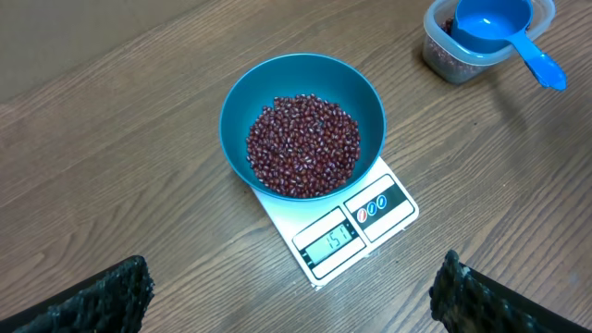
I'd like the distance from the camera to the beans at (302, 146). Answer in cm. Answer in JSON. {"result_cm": 34.3}
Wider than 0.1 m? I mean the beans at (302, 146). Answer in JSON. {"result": true}
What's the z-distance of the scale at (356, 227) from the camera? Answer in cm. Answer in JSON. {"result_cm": 34.5}
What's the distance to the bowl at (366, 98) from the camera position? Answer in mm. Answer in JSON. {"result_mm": 326}
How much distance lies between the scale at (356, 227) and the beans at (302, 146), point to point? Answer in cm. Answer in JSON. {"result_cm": 11.1}
